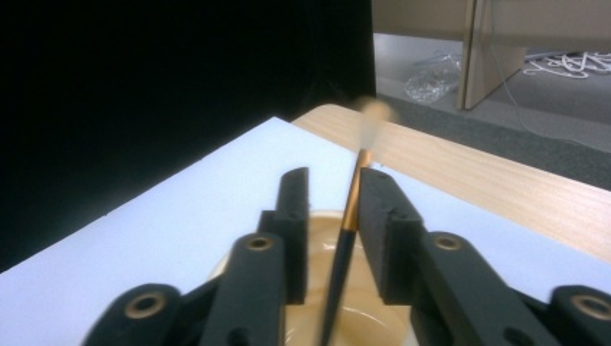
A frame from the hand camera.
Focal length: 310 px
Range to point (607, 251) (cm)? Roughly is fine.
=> about 22 centimetres
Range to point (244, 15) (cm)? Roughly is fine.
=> about 39 centimetres
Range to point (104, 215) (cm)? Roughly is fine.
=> about 34 centimetres
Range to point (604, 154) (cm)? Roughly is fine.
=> about 108 centimetres
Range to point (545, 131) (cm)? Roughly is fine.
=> about 122 centimetres
